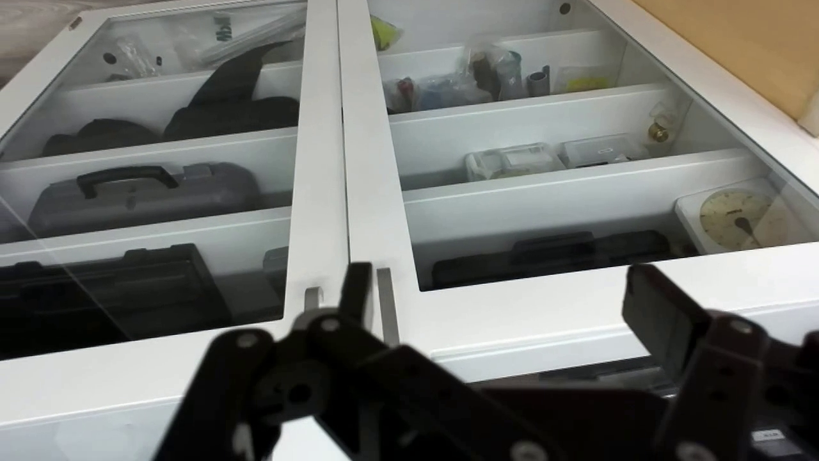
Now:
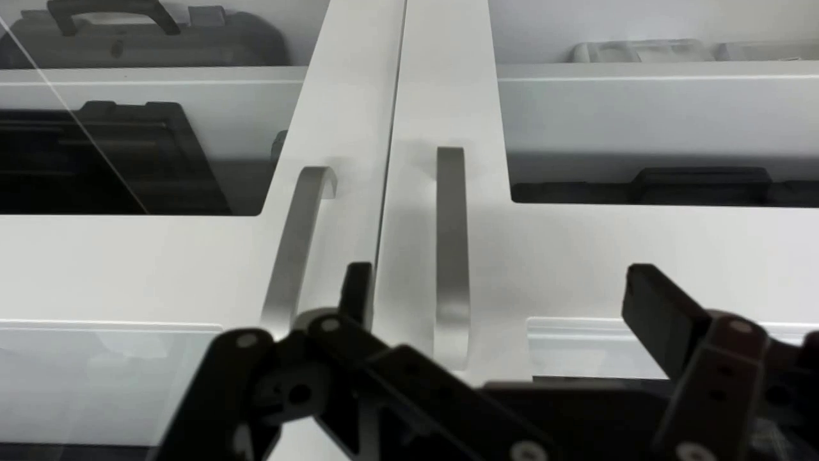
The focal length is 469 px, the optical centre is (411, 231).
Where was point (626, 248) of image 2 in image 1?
[479, 308]
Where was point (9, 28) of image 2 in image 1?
[39, 195]
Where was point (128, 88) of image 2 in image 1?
[156, 239]
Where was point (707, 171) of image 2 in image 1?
[557, 236]
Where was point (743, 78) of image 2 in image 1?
[560, 181]
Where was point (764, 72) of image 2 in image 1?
[572, 176]
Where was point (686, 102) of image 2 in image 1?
[530, 199]
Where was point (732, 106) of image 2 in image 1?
[559, 197]
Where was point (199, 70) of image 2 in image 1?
[207, 219]
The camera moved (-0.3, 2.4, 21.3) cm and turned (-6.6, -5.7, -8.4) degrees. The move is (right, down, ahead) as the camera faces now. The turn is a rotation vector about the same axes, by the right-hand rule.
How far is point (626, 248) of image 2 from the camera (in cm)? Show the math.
Match in image 1: (479, 308)
Lens distortion: small
Without the rotation = (479, 308) rotated by (6.6, 5.7, 8.4) degrees = (518, 267)
Shift in x = 518 - 626 = -108 px
Pixels from centre = 518 - 411 = 107 px
Depth = (focal length · move right - pixels from centre · move ahead) / shift = (469 · (-0.3) - 107 · 21.3) / (-108) = (-140.7 - 2279.1) / (-108) = -2419.8 / (-108) = 22.4 cm
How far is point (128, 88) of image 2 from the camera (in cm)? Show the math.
Match in image 1: (156, 239)
Lens distortion: small
Without the rotation = (156, 239) rotated by (6.6, 5.7, 8.4) degrees = (217, 153)
Shift in x = 217 - 128 = 89 px
Pixels from centre = 217 - 411 = -194 px
Depth = (focal length · move right - pixels from centre · move ahead) / shift = (469 · (-0.3) - (-194) · 21.3) / 89 = (-140.7 - (-4132.2)) / 89 = 3991.5 / 89 = 44.8 cm
